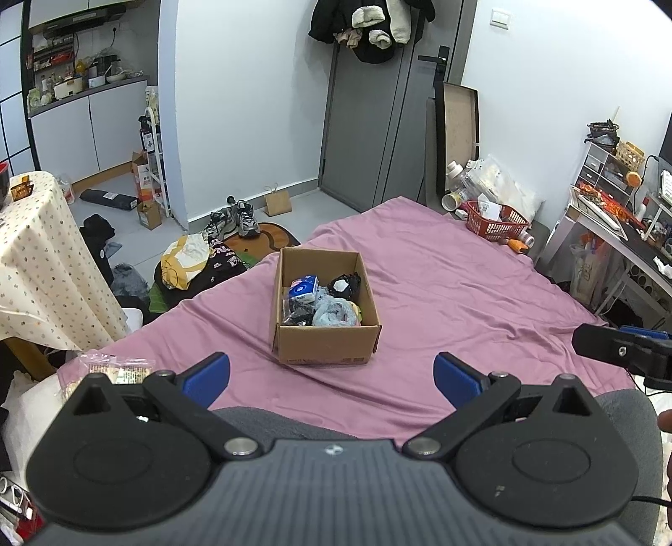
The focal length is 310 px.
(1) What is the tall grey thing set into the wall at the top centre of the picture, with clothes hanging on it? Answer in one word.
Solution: Door
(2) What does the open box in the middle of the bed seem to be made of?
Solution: Brown cardboard
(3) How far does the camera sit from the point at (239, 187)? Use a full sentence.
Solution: The camera depth at the point at (239, 187) is 154.6 centimeters.
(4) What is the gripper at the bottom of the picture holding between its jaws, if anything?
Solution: Nothing
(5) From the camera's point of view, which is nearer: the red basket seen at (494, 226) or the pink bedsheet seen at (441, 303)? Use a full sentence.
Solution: In this photo, of the red basket seen at (494, 226) and the pink bedsheet seen at (441, 303), the one closer to the camera is the pink bedsheet.
